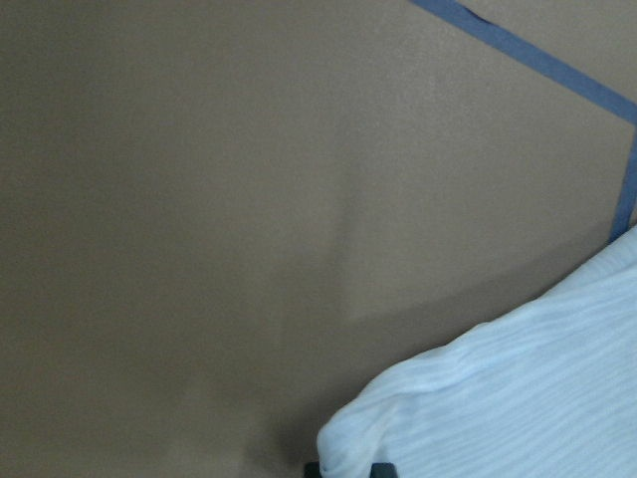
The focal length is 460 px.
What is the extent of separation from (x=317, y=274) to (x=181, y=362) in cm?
5.6

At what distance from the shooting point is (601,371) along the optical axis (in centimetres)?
21.0

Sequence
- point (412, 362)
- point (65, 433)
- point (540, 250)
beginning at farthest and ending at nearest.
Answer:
point (540, 250)
point (412, 362)
point (65, 433)

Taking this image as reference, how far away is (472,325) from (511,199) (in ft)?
0.18

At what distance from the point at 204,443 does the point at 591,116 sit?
210 mm

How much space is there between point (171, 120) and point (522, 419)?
180 mm

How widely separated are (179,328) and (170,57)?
9.2cm

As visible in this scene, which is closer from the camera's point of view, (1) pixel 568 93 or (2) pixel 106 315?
(2) pixel 106 315

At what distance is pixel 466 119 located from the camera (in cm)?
18.8

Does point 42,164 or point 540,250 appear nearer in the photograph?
point 42,164

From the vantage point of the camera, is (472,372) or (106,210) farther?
(472,372)

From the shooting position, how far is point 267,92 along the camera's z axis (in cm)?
16.6

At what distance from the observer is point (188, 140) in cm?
15.8

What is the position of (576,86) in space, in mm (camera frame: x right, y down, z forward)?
(115, -69, 205)

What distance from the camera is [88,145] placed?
150 mm

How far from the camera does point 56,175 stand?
0.483 ft

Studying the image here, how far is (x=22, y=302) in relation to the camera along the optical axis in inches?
5.64

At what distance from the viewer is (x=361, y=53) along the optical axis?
0.18 m

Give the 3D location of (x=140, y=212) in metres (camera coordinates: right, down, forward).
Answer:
(-0.059, -0.010, 0.154)

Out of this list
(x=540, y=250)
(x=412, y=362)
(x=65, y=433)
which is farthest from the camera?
(x=540, y=250)

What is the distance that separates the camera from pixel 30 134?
145 mm

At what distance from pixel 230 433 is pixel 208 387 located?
0.02 metres

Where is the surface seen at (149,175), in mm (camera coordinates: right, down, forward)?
(-57, -22, 155)
